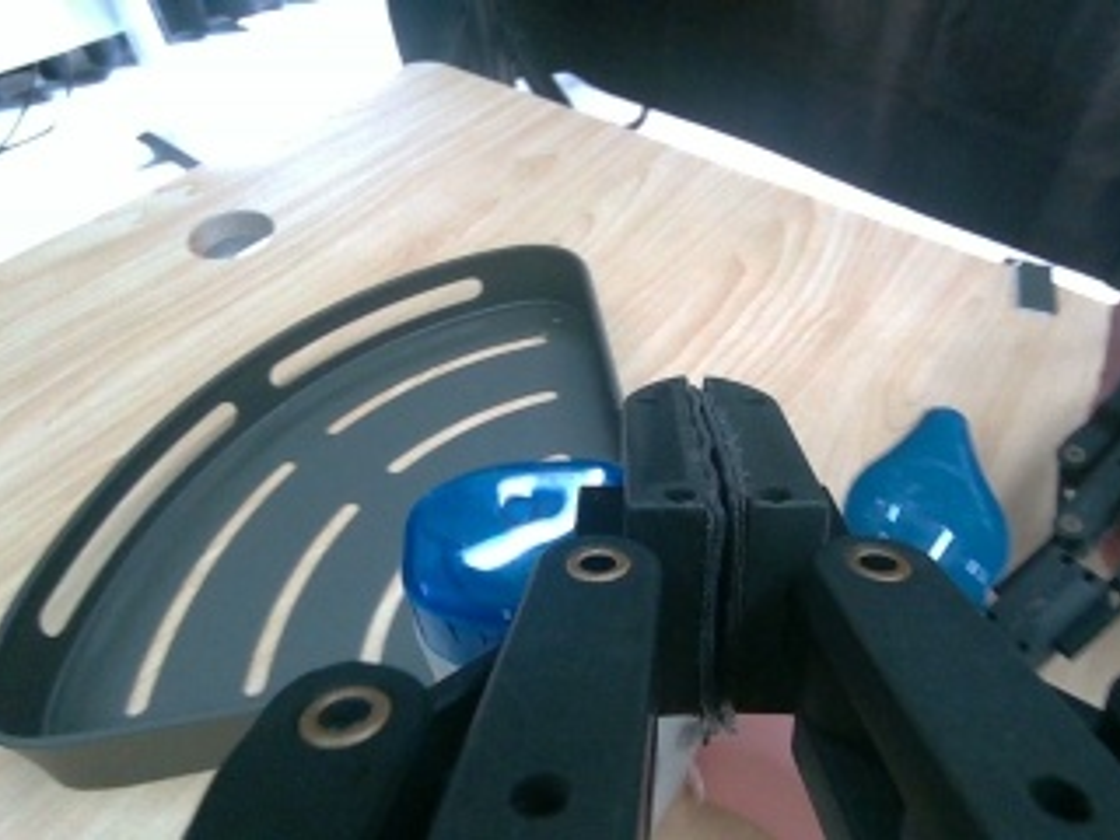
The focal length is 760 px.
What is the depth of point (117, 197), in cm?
151.9
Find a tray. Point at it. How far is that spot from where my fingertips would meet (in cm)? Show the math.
Where the fingertips would meet: at (688, 471), depth: about 11.4 cm
Tray: at (211, 586), depth: about 30.2 cm
Forward = object depth - fingertip depth = 30.2 - 11.4 = 18.8 cm
Right of the fingertips: about -17.4 cm
Down from the fingertips: about 5.8 cm
Total distance = sqrt(forward^2 + right^2 + down^2) = sqrt(18.8^2 + (-17.4)^2 + 5.8^2) = 26.3 cm
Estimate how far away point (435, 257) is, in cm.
44.7
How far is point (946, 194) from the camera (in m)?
1.267
